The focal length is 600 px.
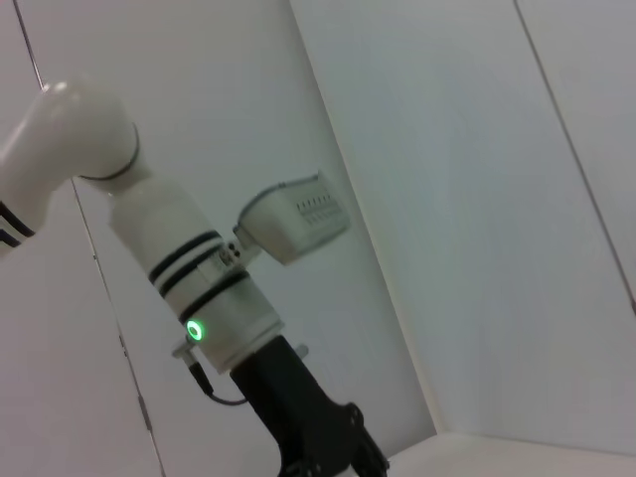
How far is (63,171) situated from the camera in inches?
16.01

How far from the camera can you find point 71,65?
0.786 meters

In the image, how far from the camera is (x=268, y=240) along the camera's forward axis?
42.0cm

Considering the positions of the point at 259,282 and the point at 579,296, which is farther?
the point at 259,282

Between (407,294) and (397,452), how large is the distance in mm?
230

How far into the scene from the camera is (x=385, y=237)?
90.9 centimetres

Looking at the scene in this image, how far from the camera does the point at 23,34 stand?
766 millimetres

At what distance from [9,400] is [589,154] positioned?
67.6 cm

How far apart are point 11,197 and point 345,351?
570 mm

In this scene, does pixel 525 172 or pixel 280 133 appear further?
pixel 280 133

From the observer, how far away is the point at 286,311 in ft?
2.818

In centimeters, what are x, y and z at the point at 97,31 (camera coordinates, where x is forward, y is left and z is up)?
(80.7, 30.1, 27.8)

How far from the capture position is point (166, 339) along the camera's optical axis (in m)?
0.781

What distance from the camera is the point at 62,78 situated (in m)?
0.783

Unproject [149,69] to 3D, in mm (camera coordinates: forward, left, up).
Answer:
(831, 240, 235)

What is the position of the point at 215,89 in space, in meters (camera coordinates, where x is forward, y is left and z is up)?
(0.869, 0.158, 0.216)

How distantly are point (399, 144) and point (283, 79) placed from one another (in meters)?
0.227

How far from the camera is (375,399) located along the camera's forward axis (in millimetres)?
889

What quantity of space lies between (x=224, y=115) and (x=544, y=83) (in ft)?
1.486

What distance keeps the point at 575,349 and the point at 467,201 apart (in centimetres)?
20.8

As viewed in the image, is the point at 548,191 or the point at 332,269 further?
the point at 332,269
